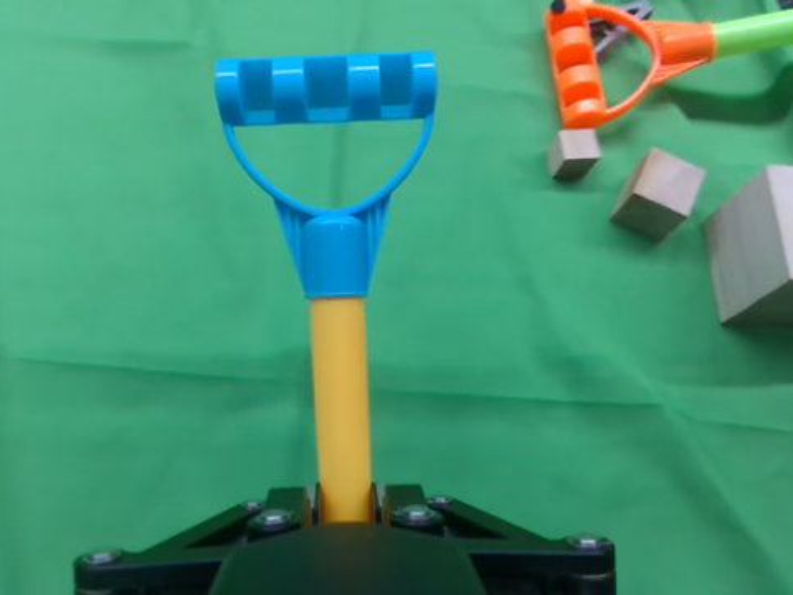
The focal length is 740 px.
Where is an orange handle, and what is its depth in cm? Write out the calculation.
Position in the image: (681, 42)
Edges: (552, 64), (702, 64)
Apparent size = 702 - 552 = 150 px
Physical size ≈ 8.1 cm
Distance = focal length · physical size / apparent size = 740 · 8.1 / 150 = 40.0 cm
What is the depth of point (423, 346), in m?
0.369
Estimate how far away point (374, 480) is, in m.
0.340
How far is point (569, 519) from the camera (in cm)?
34.4
